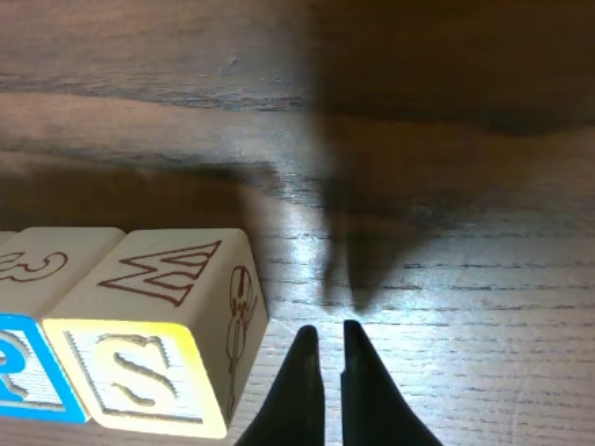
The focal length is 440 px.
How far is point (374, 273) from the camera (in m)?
0.098
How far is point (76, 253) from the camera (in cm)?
9.6
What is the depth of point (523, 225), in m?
0.086
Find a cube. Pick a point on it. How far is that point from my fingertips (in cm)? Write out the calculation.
Where the fingertips would meet: pixel (317, 361), depth ≈ 9.5 cm
Cube: pixel (155, 328), depth ≈ 7.4 cm
Ahead = object depth - fingertip depth = 7.4 - 9.5 = -2.1 cm
Right of the fingertips ≈ -2.7 cm
Down from the fingertips ≈ -1.3 cm
Total distance = √(ahead² + right² + down²) = √((-2.1)² + (-2.7)² + (-1.3)²) = 3.7 cm
